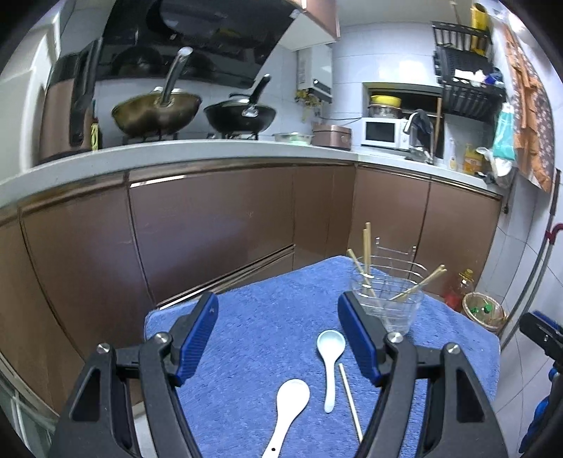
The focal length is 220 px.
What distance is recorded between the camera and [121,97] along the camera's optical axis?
601 millimetres

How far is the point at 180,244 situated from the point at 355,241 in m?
1.102

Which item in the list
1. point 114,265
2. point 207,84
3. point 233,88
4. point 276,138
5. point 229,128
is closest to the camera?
point 114,265

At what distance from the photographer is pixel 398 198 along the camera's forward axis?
1052 millimetres

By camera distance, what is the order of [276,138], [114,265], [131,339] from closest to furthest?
[114,265]
[131,339]
[276,138]

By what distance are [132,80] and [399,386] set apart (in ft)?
3.796

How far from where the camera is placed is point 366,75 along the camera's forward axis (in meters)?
1.330

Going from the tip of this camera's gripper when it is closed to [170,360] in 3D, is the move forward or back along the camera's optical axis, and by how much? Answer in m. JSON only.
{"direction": "back", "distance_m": 0.065}

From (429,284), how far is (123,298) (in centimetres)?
141.1

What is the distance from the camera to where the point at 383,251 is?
47.15 inches

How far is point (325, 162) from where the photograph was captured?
88.3 cm

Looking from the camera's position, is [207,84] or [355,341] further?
[207,84]

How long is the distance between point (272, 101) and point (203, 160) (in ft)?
3.591

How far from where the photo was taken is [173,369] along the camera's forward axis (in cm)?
6.2

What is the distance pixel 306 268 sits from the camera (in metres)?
0.600

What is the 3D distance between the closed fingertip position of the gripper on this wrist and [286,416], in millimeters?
215

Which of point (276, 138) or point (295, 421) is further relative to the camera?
point (276, 138)

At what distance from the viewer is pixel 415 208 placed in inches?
39.40

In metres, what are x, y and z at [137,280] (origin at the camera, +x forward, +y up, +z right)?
(0.407, -0.098, -0.319)

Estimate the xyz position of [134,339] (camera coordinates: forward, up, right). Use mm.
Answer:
(415, -261, -369)

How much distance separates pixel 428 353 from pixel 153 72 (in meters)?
1.165

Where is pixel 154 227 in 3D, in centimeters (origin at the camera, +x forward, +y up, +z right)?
(41.8, 2.1, -27.2)

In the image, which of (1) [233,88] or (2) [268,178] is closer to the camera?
(2) [268,178]

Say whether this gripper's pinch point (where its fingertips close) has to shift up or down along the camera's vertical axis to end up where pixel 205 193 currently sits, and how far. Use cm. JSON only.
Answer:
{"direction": "up", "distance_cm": 14.1}

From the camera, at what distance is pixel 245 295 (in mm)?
475

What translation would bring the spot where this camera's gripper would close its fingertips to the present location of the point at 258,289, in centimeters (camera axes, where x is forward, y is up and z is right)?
(36.9, -8.9, -4.7)

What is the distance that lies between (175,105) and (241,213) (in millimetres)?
393
